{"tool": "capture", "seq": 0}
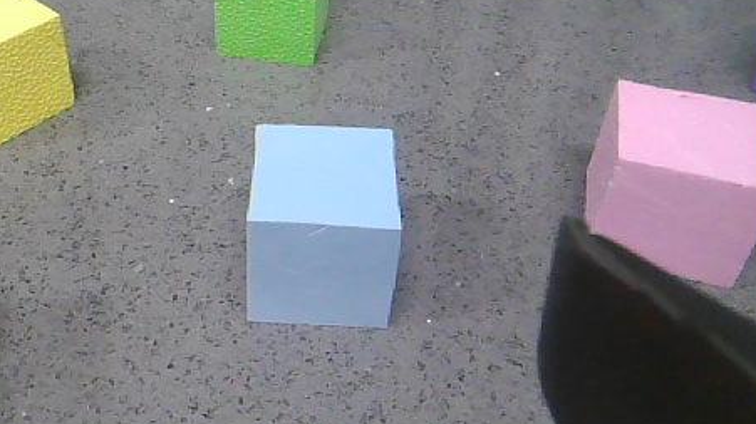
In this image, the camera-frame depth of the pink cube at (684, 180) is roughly 34cm.
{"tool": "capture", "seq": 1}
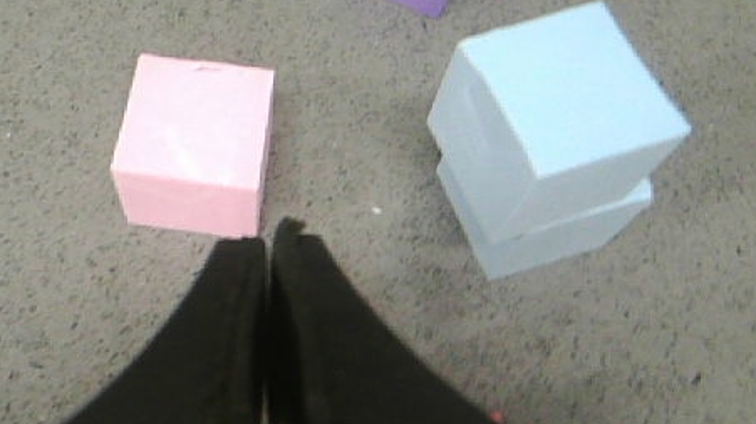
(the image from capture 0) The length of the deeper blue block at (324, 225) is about 8cm.
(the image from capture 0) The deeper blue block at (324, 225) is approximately 6cm in width.
